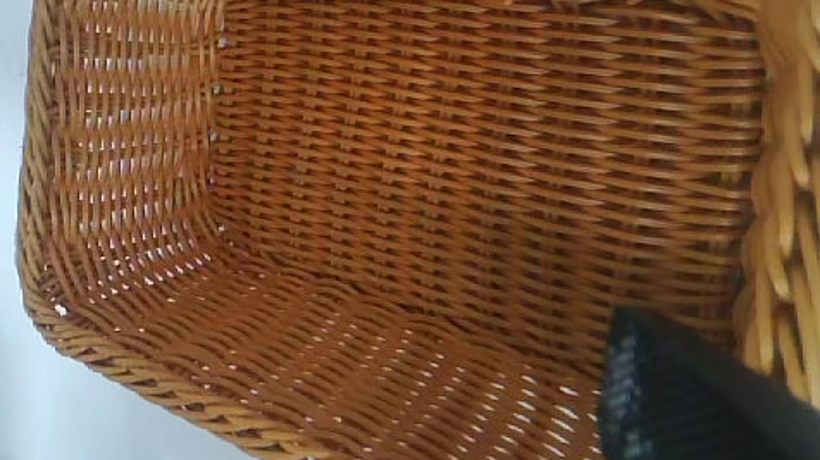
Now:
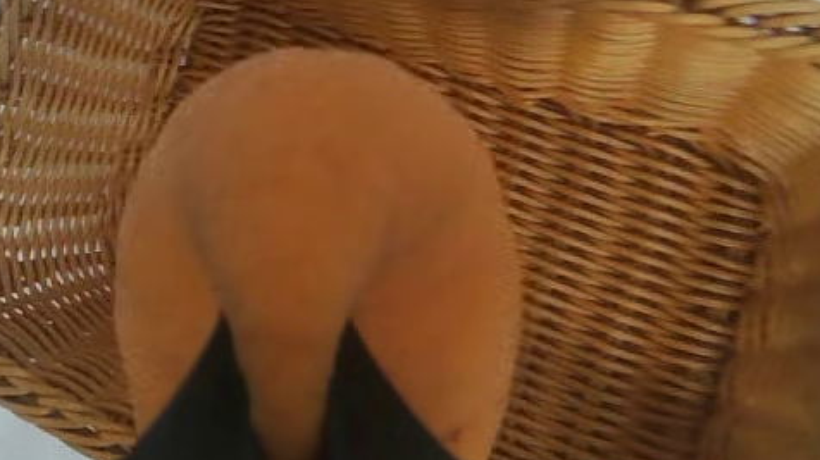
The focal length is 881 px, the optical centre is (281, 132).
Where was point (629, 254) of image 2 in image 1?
[632, 134]
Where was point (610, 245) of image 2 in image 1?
[612, 129]
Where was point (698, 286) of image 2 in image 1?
[708, 153]
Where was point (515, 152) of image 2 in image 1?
[507, 55]
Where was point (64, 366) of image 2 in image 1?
[142, 328]
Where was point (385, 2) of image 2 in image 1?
out of view
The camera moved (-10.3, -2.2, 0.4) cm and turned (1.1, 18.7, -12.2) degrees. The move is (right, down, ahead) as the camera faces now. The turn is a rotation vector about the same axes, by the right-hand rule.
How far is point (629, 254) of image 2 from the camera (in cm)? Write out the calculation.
Same point in image 1: (632, 134)
Lens distortion: small
Without the rotation = (632, 134) rotated by (-1.1, -18.7, 12.2) degrees = (320, 190)
Parallax in x = 320 - 629 = -309 px
Pixels from centre = 320 - 281 = 39 px
Depth = (focal length * move right - pixels from centre * move ahead) / parallax = (881 * (-10.3) - 39 * 0.4) / (-309) = (-9074.3 - 15.6) / (-309) = -9089.9 / (-309) = 29.4 cm
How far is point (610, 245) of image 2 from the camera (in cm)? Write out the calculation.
Same point in image 1: (612, 129)
Lens distortion: small
Without the rotation = (612, 129) rotated by (-1.1, -18.7, 12.2) degrees = (304, 182)
Parallax in x = 304 - 610 = -306 px
Pixels from centre = 304 - 281 = 23 px
Depth = (focal length * move right - pixels from centre * move ahead) / parallax = (881 * (-10.3) - 23 * 0.4) / (-306) = (-9074.3 - 9.2) / (-306) = -9083.5 / (-306) = 29.7 cm
